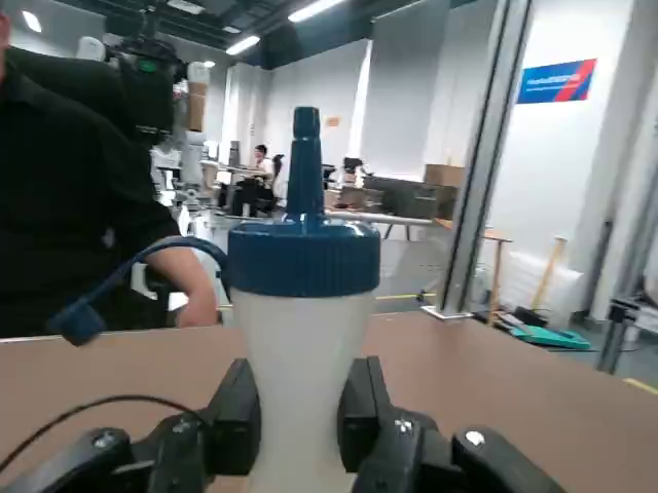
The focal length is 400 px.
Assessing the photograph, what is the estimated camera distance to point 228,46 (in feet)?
19.938

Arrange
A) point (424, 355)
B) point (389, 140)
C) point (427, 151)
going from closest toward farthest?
point (424, 355) → point (427, 151) → point (389, 140)

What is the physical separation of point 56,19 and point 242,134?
3161 mm

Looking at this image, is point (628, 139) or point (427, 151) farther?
point (427, 151)

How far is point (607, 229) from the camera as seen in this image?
3227 millimetres

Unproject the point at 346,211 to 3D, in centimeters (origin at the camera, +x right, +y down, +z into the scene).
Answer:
(8.9, -23.7, 238.5)

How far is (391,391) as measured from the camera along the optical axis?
1.210 ft

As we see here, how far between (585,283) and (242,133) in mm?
4921

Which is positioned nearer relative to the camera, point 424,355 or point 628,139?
point 424,355

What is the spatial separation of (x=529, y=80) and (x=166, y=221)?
344.9cm

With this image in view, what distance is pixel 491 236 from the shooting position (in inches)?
91.60

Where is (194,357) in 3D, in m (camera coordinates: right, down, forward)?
(-0.131, 0.102, 0.378)

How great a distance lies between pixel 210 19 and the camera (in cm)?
600.9

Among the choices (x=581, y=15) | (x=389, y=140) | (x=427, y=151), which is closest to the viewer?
(x=581, y=15)

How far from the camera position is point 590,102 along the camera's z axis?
9.673 feet

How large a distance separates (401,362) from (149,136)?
167.8cm

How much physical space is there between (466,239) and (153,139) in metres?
1.573

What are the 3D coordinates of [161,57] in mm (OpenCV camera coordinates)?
(-721, -822, 1671)

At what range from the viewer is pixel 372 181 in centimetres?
254.5

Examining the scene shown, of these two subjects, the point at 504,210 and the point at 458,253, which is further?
the point at 504,210

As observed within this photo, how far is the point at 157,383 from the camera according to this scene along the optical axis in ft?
1.073

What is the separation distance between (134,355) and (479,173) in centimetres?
50.7

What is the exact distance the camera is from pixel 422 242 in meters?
2.991
